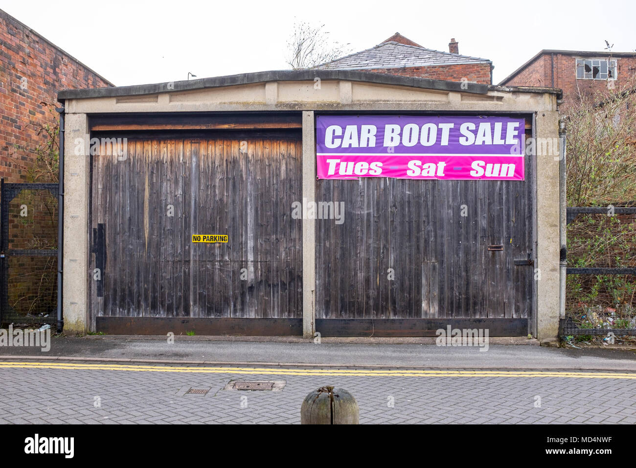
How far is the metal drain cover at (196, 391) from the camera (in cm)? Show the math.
Endpoints: (187, 390), (208, 392)
Actual size ≈ 24.2 cm
Size in pixels = √((208 − 187)² + (392 − 390)²) = 21 px
Focal length ≈ 520 px
Distance = focal length × actual size ÷ size in pixels = 520 × 24.2 ÷ 21 = 599.2 cm
